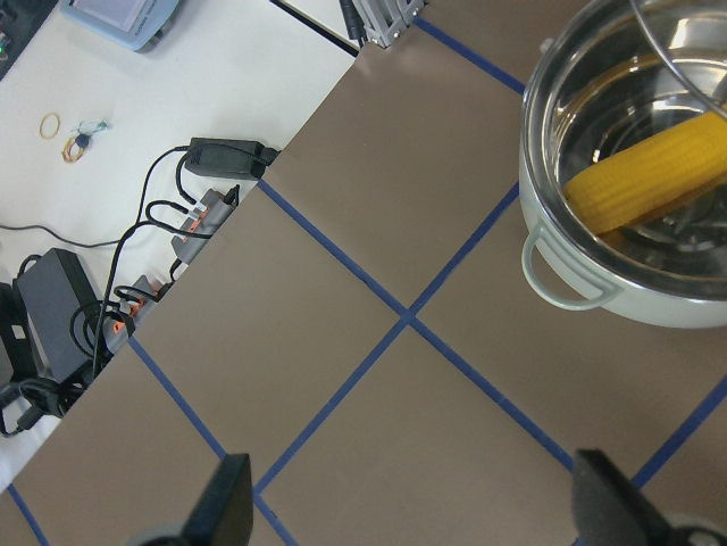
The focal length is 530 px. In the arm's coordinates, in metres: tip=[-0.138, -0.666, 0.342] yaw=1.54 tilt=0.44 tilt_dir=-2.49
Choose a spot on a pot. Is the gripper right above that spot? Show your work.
Pot: at (602, 93)
Going straight down, the gripper lands at: (489, 420)
Error right in the picture ≈ 0.113 m
Error up in the picture ≈ 0.261 m
Picture right, in the arm's axes = (cos(yaw), sin(yaw)) = (cos(1.54), sin(1.54)) = (0.031, 1.000)
Picture up, in the arm's axes = (-sin(yaw), cos(yaw)) = (-1.000, 0.031)
Move = error right × picture right + error up × picture up = 0.113 × (0.031, 1.000) + 0.261 × (-1.000, 0.031) = (-0.257, 0.121) m
New position = tip + move = (-0.138, -0.666) + (-0.257, 0.121) = (-0.395, -0.545) m
Length of the move = √((-0.257)² + 0.121²) = 0.284 m
Lined up (within 0.02 m)? 0.284 ≥ 0.02, so no
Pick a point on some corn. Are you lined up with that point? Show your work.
Corn: at (675, 165)
Going straight down, the gripper lands at: (489, 420)
Error right in the picture ≈ 0.152 m
Error up in the picture ≈ 0.185 m
Picture right, in the arm's axes = (cos(yaw), sin(yaw)) = (cos(1.54), sin(1.54)) = (0.031, 1.000)
Picture up, in the arm's axes = (-sin(yaw), cos(yaw)) = (-1.000, 0.031)
Move = error right × picture right + error up × picture up = 0.152 × (0.031, 1.000) + 0.185 × (-1.000, 0.031) = (-0.180, 0.158) m
New position = tip + move = (-0.138, -0.666) + (-0.180, 0.158) = (-0.318, -0.508) m
Length of the move = √((-0.180)² + 0.158²) = 0.240 m
Lined up (within 0.02 m)? 0.240 ≥ 0.02, so no
